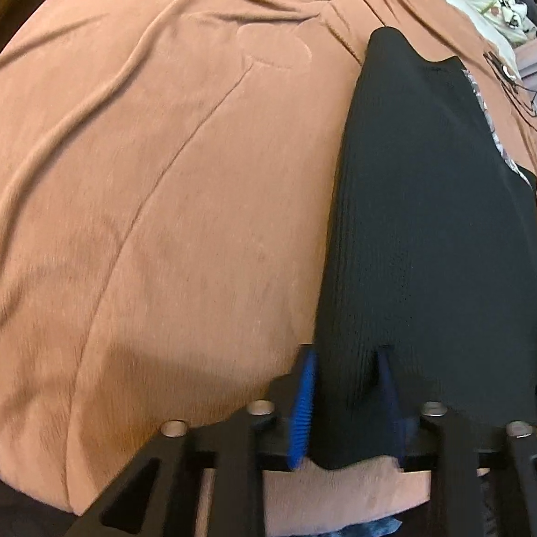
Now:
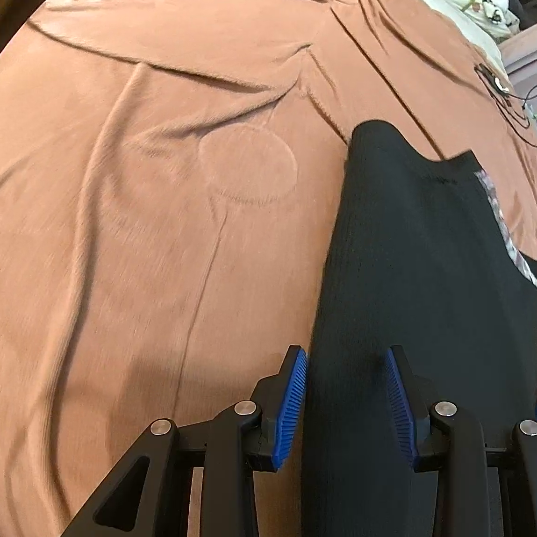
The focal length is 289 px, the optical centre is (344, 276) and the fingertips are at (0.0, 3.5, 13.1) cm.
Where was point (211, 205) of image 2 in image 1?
[241, 59]
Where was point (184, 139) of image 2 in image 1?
[228, 22]
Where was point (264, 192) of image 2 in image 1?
[283, 62]
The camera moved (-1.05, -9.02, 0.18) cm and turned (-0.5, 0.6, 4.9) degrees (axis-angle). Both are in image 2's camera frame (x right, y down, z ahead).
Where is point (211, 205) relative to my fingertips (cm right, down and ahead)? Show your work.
Same point in image 1: (241, 59)
Lens distortion: too large to triangulate
Depth by eye ≈ 12.1 cm
Right of the camera ≈ -6.2 cm
Down from the camera ≈ -3.3 cm
Offset = (right, down, depth) - fingertips = (-6.2, -3.3, 12.1) - (0.0, 3.5, 13.1) = (-6.2, -6.8, -1.0) cm
Between the fingers? no
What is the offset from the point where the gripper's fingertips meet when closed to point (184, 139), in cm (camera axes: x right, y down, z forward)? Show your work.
Same point in image 1: (228, 22)
Lens distortion: too large to triangulate
Depth by eye ≈ 11.5 cm
Right of the camera ≈ -7.9 cm
Down from the camera ≈ -6.8 cm
Offset = (right, down, depth) - fingertips = (-7.9, -6.8, 11.5) - (0.0, 3.5, 13.1) = (-7.9, -10.3, -1.6) cm
Between the fingers? no
